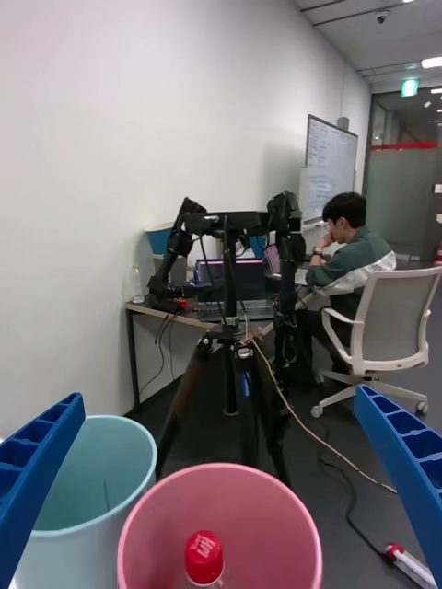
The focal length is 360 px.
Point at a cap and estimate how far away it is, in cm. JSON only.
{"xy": [203, 557], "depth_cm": 29.3}
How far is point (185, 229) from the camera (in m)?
0.901
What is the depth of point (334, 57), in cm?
415.0
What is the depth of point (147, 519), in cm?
33.5
